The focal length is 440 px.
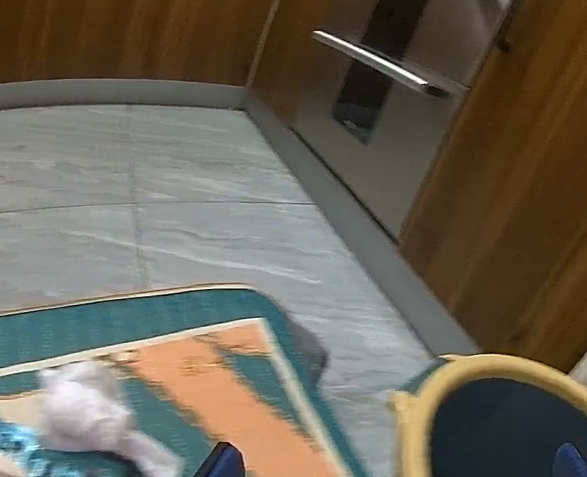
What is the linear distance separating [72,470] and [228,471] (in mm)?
166

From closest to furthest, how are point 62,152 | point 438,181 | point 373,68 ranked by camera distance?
point 438,181 → point 373,68 → point 62,152

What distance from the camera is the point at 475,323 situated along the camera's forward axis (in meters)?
0.613

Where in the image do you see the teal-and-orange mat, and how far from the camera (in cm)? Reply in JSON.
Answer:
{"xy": [287, 408], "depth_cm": 27.8}

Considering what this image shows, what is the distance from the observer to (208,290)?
0.366m

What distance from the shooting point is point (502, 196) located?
577mm

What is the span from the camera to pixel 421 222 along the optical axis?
2.425ft

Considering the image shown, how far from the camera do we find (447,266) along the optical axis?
2.209 ft

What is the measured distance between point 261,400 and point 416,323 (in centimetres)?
52.4

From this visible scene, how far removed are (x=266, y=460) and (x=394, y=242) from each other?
612 mm

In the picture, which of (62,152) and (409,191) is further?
(62,152)

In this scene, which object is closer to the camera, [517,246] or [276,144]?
[517,246]

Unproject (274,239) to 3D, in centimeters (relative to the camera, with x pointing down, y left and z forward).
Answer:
(0.1, 3.9, 92.9)

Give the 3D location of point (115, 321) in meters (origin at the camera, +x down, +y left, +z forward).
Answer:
(0.055, 0.137, 0.312)

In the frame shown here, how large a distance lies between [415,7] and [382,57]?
130mm

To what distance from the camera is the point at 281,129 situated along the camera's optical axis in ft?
4.305

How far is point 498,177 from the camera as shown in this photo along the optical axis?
0.585 metres

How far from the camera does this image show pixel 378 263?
0.853m
